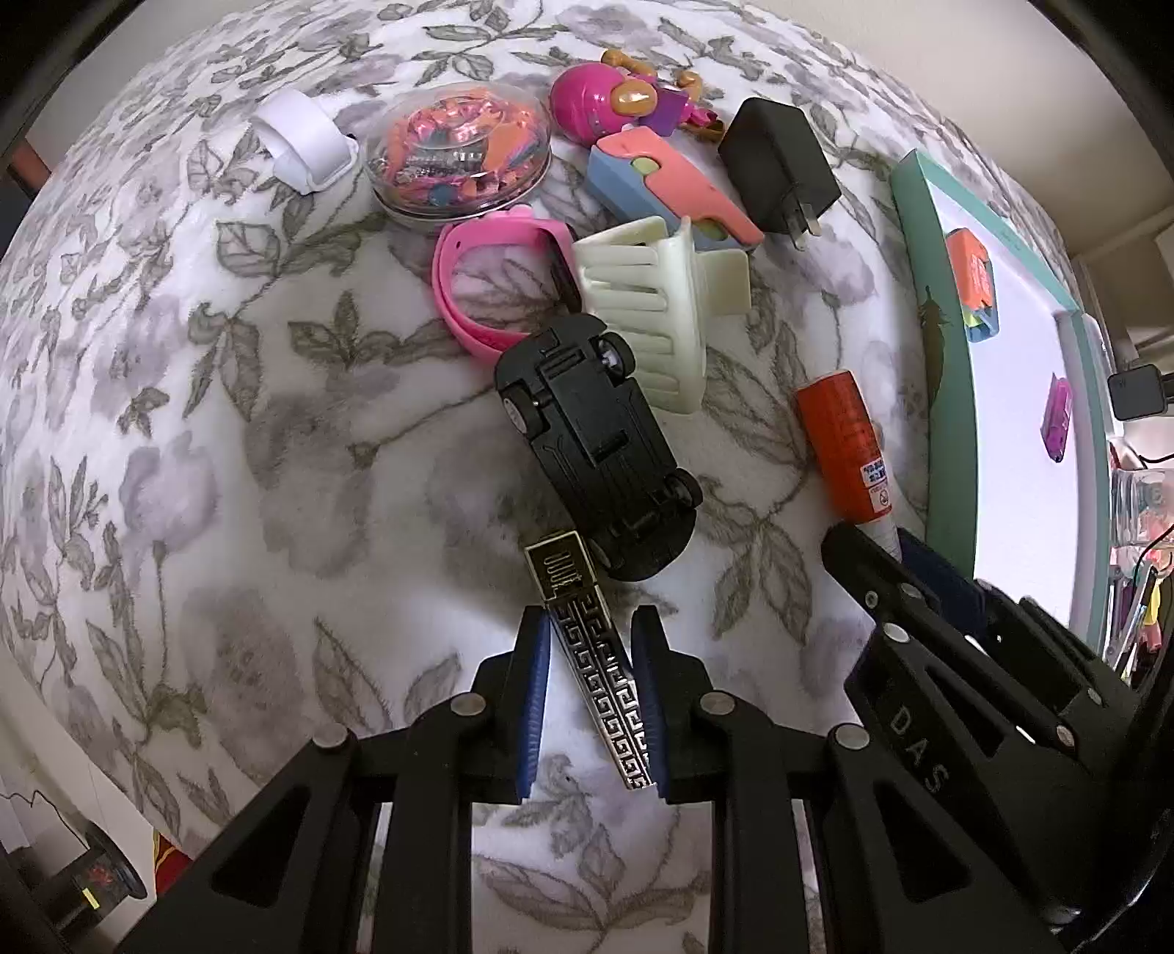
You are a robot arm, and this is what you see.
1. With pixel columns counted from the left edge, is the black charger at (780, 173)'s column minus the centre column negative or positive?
Positive.
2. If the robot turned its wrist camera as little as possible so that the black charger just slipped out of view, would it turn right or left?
Left.
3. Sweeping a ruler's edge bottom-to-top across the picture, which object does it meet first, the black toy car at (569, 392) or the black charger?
The black toy car.
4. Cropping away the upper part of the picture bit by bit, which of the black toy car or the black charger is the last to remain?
The black toy car.
